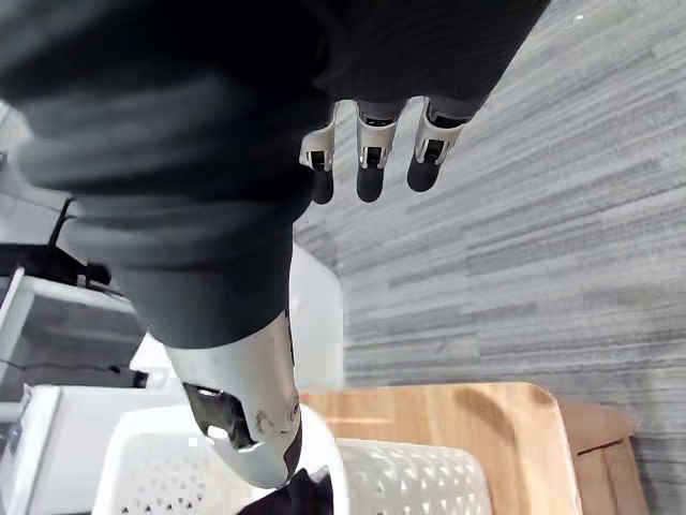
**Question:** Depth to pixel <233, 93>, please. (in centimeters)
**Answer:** I'd say 4.6 cm.

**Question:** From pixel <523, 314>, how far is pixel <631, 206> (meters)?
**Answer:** Just about 0.256 m.

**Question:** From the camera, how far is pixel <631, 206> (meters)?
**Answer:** The camera is 0.552 m from pixel <631, 206>.

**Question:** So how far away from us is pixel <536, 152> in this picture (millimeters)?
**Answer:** Somewhere near 705 mm.

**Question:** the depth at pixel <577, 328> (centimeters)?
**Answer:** 55.3 cm or so.

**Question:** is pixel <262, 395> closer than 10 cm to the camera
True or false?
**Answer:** true

